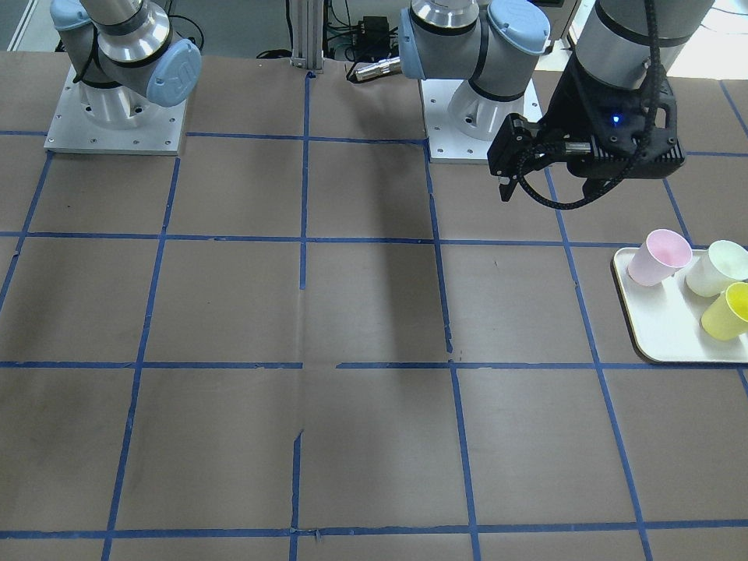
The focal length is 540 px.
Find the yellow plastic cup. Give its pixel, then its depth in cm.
(744, 307), 88.6 cm
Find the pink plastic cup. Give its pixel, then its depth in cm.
(663, 252), 93.9 cm
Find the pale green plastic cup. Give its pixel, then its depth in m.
(725, 262), 0.926 m
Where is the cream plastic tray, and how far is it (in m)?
(664, 319), 0.922 m
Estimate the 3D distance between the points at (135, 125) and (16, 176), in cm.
23.4
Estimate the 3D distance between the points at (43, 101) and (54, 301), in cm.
47.6
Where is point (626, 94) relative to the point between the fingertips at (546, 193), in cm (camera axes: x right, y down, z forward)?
0.1, -4.9, -16.4
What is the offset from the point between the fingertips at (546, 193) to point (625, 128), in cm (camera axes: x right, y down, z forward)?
-0.4, -2.0, -17.2
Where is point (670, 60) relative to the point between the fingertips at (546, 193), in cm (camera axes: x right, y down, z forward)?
2.4, -6.8, -18.3
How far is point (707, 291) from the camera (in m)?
0.925
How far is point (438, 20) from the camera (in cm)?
89.0
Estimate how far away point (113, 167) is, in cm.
103.5
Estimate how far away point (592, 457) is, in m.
0.802
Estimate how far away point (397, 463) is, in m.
0.786
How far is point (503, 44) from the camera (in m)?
0.934
